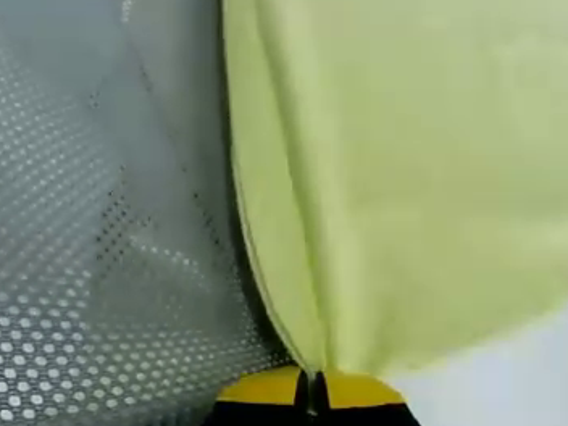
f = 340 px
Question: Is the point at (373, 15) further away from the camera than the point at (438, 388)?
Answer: yes

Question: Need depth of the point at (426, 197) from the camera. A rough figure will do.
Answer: about 133 mm

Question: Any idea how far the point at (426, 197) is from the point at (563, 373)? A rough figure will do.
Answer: about 105 mm

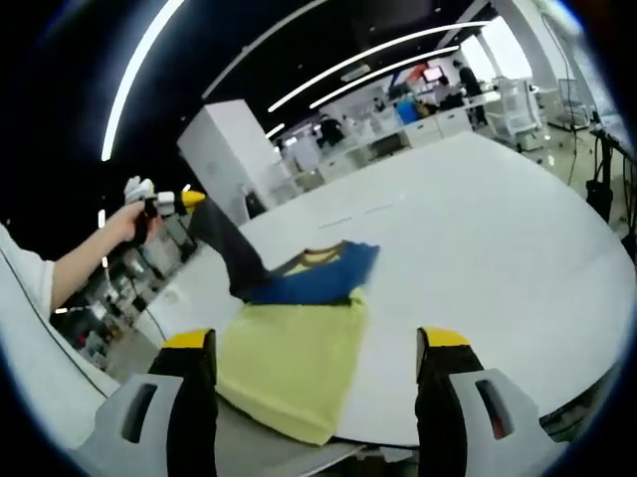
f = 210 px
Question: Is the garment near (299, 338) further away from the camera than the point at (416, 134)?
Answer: no

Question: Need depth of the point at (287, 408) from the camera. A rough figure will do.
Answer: about 217 mm

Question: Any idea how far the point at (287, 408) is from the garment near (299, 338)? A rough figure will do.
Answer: about 131 mm

